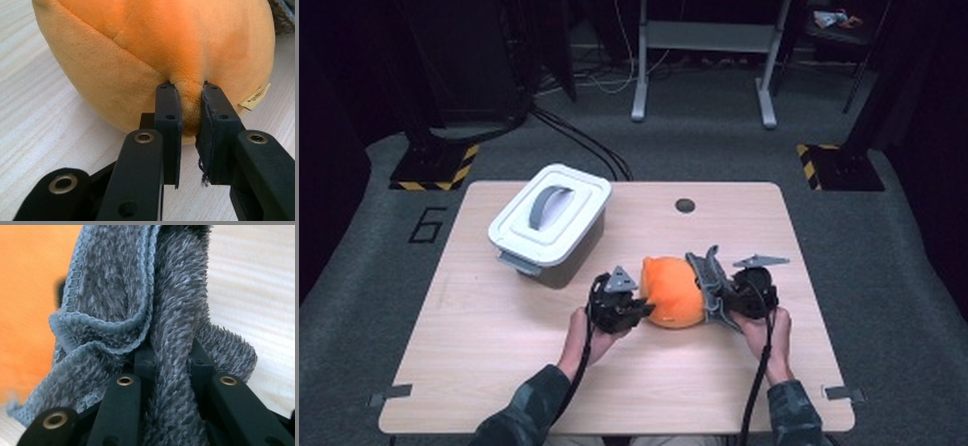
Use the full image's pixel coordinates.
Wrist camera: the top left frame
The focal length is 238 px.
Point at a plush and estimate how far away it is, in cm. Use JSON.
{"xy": [153, 35], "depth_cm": 10.4}
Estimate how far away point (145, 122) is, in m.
0.089
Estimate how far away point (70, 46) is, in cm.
9.8
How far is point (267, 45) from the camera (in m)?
0.130
